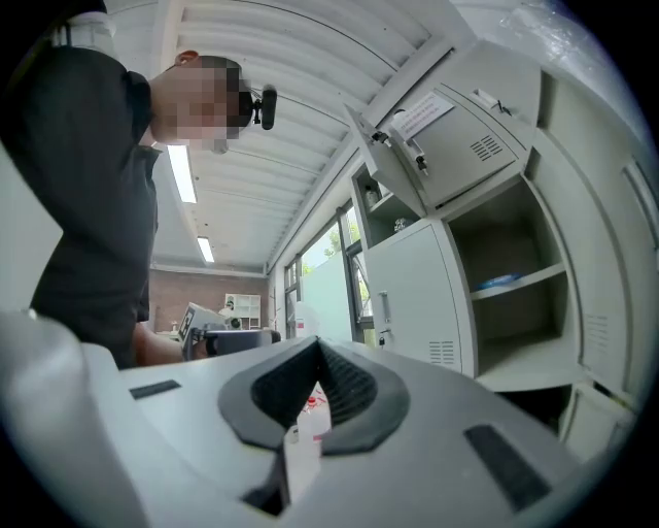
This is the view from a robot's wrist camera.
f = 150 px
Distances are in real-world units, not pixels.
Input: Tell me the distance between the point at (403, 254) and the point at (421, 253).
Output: ~0.06 meters
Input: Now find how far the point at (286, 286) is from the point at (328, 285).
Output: ~2.07 meters
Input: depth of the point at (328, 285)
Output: ~2.29 meters
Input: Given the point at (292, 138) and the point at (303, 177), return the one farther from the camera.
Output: The point at (303, 177)
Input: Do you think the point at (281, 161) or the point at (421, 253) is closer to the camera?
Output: The point at (421, 253)
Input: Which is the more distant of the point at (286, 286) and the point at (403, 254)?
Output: The point at (286, 286)
